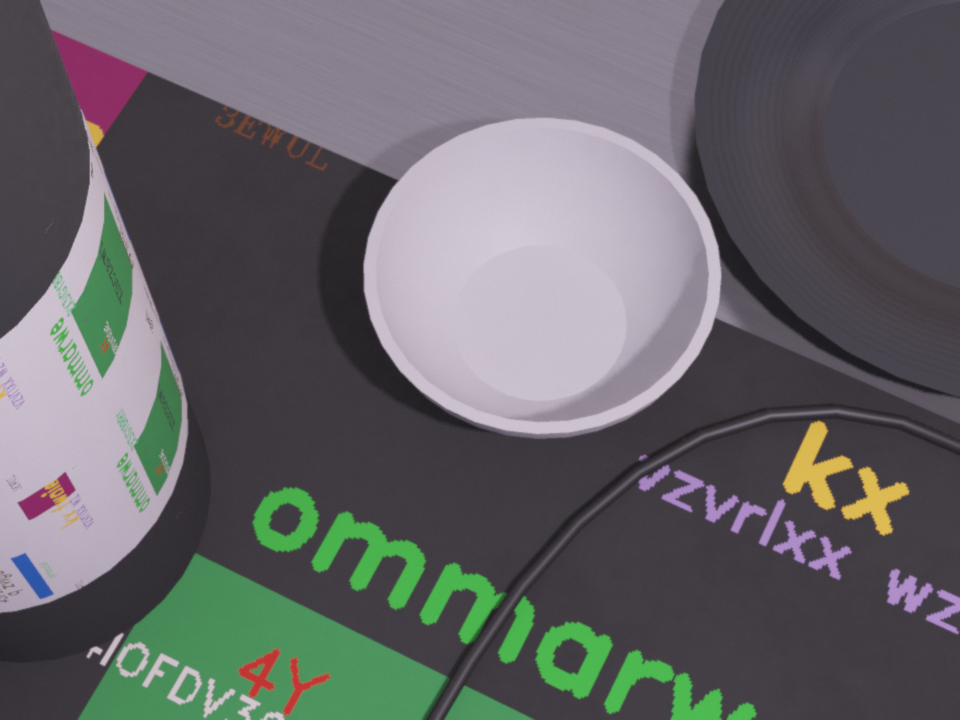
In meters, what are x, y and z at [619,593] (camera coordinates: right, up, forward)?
(0.035, -0.058, 0.464)

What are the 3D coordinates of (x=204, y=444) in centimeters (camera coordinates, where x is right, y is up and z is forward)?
(-7.1, -2.2, 47.9)

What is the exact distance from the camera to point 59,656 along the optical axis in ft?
1.500

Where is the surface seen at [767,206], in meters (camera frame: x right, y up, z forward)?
(0.077, 0.041, 0.496)

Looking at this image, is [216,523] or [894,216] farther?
[894,216]

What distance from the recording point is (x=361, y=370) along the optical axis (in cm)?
49.1

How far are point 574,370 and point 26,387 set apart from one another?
180 mm

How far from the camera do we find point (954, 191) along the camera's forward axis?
1.664ft

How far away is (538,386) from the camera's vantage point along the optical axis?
1.587 ft

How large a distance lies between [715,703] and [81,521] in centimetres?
16.0

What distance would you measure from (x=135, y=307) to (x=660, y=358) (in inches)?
5.94

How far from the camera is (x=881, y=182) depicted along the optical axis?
20.03 inches

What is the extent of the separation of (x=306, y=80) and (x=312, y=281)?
66 mm

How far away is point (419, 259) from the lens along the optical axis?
488mm

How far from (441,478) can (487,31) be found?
0.140 meters

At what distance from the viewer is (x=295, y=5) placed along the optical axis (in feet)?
1.780

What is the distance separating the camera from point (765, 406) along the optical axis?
0.485 meters

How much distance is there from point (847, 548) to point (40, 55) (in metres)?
0.253

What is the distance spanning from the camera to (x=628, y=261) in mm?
494

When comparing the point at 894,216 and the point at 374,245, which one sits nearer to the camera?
the point at 374,245
